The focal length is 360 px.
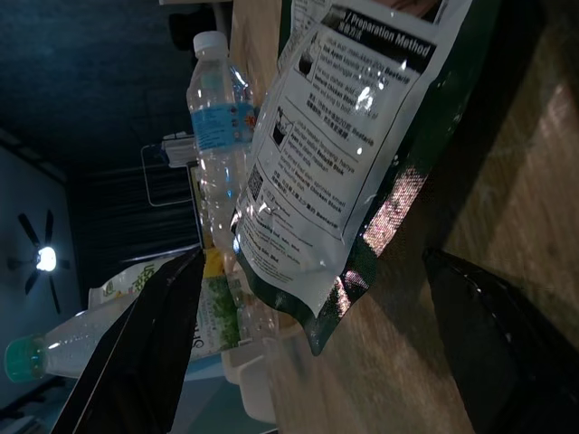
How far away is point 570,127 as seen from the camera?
0.068m

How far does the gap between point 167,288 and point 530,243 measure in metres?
0.082

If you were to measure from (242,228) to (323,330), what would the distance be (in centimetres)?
5.9

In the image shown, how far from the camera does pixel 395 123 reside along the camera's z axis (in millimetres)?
91

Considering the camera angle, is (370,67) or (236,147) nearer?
(370,67)

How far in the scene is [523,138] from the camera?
77mm

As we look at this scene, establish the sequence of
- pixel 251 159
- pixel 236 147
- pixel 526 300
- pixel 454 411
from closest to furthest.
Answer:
pixel 526 300, pixel 454 411, pixel 251 159, pixel 236 147

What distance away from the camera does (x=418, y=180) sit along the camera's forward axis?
0.300 feet

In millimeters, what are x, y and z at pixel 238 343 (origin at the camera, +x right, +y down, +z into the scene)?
(-39, 95, 273)

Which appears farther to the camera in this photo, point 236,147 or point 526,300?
point 236,147

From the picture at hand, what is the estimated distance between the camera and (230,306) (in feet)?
0.879

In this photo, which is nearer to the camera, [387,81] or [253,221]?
[387,81]

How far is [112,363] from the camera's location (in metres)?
0.065

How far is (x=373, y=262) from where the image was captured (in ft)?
0.375

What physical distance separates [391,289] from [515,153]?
0.078 meters

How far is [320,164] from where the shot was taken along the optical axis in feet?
0.378

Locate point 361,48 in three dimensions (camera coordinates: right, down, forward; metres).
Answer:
(0.020, -0.046, 0.098)

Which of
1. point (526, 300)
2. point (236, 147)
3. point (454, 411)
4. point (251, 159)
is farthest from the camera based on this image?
point (236, 147)

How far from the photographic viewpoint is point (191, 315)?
0.093 metres

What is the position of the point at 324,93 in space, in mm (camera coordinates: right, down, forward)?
(11, -39, 112)

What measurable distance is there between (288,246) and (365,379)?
0.098 meters

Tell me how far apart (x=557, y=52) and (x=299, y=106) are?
0.244ft

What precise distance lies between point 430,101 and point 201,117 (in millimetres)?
271
